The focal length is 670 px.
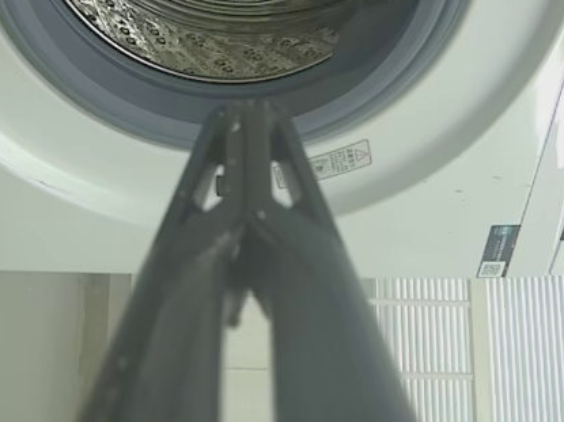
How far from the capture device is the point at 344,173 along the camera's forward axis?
562mm

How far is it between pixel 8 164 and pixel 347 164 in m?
0.279

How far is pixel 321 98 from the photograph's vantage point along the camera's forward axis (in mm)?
533

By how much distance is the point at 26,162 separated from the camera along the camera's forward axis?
55.3 cm

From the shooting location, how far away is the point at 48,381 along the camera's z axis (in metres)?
1.557

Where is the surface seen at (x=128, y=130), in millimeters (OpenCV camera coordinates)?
(-125, -65, 540)

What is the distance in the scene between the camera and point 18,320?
137.1 centimetres

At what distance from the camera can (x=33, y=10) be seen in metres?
0.469

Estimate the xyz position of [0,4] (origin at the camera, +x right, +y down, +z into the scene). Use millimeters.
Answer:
(-204, -148, 459)

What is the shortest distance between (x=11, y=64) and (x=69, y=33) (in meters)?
0.051

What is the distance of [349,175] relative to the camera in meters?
0.564

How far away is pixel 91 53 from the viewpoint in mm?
527

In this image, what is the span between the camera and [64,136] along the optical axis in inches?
21.34

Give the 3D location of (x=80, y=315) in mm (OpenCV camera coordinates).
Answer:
(-501, 255, 1726)
